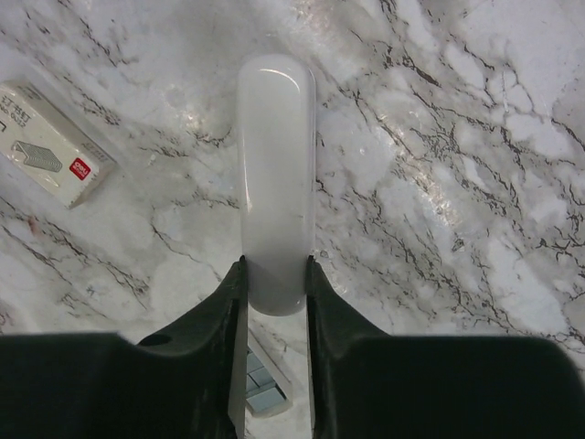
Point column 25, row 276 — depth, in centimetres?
about 21.0 centimetres
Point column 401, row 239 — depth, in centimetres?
about 18.7 centimetres
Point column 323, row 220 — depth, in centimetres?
about 18.6 centimetres
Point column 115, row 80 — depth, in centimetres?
about 16.6 centimetres
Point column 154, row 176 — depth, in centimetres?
about 18.2 centimetres
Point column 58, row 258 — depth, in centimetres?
about 20.4 centimetres
